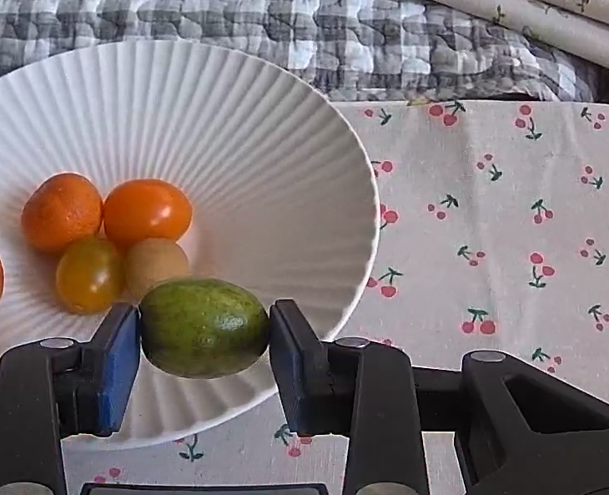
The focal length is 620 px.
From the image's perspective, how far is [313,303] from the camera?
0.727ft

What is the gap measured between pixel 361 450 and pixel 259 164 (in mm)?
218

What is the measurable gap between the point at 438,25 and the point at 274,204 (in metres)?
0.151

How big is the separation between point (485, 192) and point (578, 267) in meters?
0.058

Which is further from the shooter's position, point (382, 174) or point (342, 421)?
point (382, 174)

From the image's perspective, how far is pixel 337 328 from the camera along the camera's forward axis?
0.207 m

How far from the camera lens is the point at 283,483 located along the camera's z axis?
0.212 m

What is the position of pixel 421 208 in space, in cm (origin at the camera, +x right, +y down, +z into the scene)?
(5.6, -1.8, 29.1)

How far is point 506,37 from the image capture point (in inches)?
12.77

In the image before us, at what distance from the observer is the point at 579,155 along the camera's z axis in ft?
0.960

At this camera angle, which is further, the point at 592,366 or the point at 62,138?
the point at 62,138

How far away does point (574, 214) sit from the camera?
0.282 m

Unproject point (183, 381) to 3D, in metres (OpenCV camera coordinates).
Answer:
(-0.040, 0.046, 0.205)

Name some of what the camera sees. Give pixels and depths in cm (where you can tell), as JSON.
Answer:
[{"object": "cherry-print cloth", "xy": [580, 241], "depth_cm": 27.4}, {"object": "green oval fruit", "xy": [203, 327], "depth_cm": 13.5}, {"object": "orange tomato", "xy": [146, 212], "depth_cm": 25.0}, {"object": "orange mandarin", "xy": [62, 212], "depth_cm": 24.1}, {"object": "yellow-green tomato", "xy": [88, 275], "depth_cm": 23.3}, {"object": "kiwi", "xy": [158, 264]}]

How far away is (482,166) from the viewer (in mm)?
294

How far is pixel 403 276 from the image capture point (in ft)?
0.875

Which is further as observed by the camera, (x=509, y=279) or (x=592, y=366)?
(x=509, y=279)
